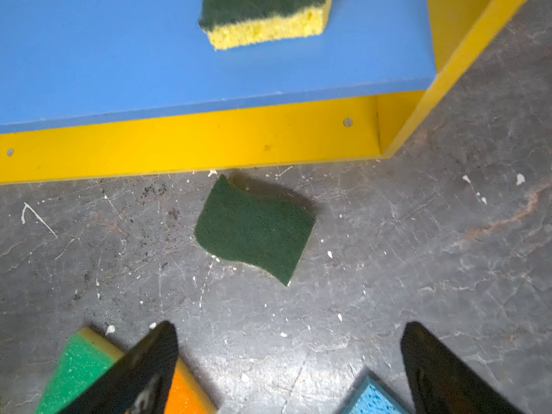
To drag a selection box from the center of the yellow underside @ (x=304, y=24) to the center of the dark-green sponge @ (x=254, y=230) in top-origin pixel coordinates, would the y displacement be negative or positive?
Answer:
positive
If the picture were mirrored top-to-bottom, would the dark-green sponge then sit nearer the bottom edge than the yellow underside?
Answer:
no
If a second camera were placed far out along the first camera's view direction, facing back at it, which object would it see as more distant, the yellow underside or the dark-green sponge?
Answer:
the yellow underside
